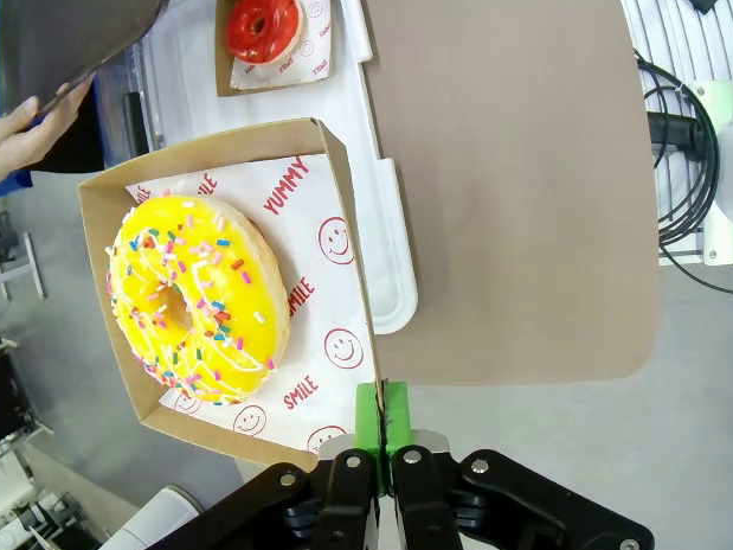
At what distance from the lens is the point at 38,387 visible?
304.9cm

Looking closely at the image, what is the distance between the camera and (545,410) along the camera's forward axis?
1.042 metres

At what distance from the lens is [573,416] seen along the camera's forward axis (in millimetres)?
1015

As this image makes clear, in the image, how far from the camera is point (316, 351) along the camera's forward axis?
0.553ft

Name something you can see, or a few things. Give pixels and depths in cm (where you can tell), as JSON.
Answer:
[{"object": "yellow sprinkled donut", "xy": [199, 298], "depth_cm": 14.4}, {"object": "brown paper tray", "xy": [333, 226]}]

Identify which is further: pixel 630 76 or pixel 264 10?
pixel 264 10

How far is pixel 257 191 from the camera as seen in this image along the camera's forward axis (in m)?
0.158

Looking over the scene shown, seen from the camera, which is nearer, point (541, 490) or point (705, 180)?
point (541, 490)

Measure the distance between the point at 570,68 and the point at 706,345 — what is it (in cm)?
87.5

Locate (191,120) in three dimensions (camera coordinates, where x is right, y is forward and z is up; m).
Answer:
(-0.222, 0.487, 0.196)

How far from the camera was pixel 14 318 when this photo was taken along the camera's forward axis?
2.872 meters

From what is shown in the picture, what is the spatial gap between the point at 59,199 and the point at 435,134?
2.578 metres

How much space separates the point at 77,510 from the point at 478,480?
5992 mm

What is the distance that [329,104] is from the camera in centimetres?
42.0

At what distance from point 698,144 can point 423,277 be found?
37.5 cm

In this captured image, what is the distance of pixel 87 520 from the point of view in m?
3.873

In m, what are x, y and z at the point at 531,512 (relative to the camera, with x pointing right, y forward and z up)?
(0.037, 0.081, -0.053)

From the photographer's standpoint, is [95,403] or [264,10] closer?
[264,10]
